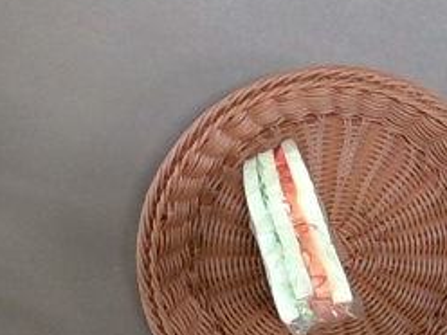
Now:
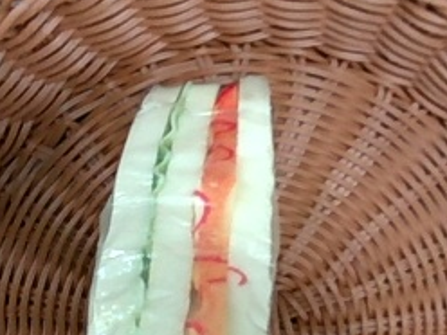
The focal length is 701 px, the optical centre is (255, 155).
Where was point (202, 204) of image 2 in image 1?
[288, 205]
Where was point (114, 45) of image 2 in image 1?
[222, 152]
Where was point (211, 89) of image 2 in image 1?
[270, 153]
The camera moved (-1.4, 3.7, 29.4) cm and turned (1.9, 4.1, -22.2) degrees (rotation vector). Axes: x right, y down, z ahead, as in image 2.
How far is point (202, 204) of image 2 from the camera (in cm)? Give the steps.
In image 1: (288, 205)
Lens distortion: small
With the camera's turn undone = (288, 205) rotated by (-1.9, -4.1, 22.2) degrees = (213, 227)
Shift in y = 227 - 204 = 23 px
Pixels from centre = 227 - 155 = 72 px
Depth = (focal length * move down - pixels from centre * move ahead) / shift = (701 * 3.7 - 72 * 29.4) / 23 = (2593.7 - 2116.8) / 23 = 476.9 / 23 = 20.7 cm
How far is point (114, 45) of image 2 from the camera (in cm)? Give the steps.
In image 1: (222, 152)
Lens distortion: small
With the camera's turn undone = (222, 152) rotated by (-1.9, -4.1, 22.2) degrees = (172, 153)
Shift in y = 153 - 45 = 108 px
Pixels from centre = 153 - 155 = -2 px
Depth = (focal length * move down - pixels from centre * move ahead) / shift = (701 * 3.7 - (-2) * 29.4) / 108 = (2593.7 - (-58.8)) / 108 = 2652.5 / 108 = 24.6 cm
